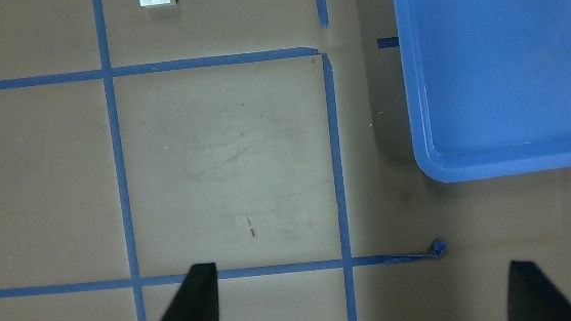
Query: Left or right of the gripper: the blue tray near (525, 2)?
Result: Right, no doubt.
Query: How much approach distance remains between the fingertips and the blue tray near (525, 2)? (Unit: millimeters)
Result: Roughly 364 millimeters.
